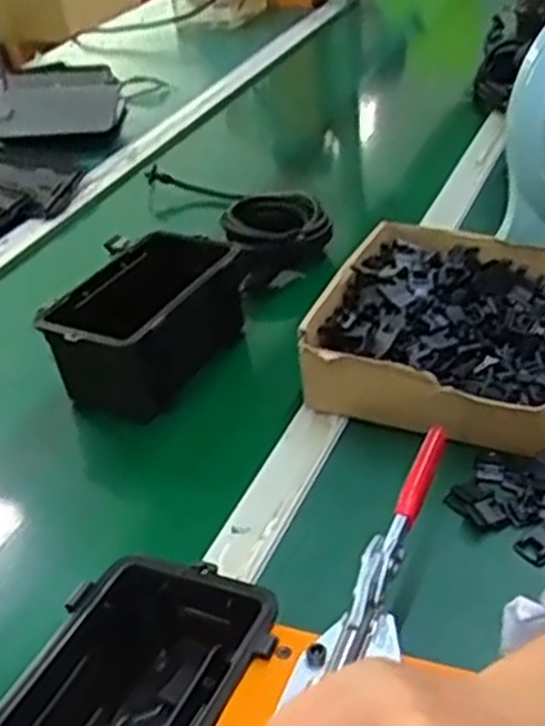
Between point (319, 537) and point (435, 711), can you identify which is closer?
point (435, 711)

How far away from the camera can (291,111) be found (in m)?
1.767

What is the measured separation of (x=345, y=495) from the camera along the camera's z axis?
27.24 inches

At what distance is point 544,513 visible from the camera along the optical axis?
21.31 inches

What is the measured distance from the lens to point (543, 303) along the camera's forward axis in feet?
2.360

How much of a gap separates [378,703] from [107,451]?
1.655 feet

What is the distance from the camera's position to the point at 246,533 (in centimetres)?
56.0

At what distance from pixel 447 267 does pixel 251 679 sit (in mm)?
447

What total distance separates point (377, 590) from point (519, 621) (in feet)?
0.218

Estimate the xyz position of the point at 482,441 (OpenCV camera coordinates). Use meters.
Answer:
(0.156, 0.058, 0.608)

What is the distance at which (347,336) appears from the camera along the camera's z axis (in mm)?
639

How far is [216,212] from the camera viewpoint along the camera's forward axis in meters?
1.035

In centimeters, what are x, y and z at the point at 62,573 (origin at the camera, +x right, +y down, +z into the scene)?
(-18.0, 18.1, 71.0)

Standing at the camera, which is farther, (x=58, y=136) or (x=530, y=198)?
(x=58, y=136)

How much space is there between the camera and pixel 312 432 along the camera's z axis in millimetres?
657

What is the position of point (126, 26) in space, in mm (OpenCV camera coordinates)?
(-255, -591, 1633)

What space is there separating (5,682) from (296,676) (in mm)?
393

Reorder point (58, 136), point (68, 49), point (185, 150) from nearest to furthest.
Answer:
point (58, 136)
point (68, 49)
point (185, 150)

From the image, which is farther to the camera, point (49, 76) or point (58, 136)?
point (49, 76)

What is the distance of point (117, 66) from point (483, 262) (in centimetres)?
108.4

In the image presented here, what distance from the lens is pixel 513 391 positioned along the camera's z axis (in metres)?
0.595

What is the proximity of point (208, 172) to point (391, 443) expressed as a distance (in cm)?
131.7

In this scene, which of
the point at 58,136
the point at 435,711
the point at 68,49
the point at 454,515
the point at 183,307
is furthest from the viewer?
the point at 68,49
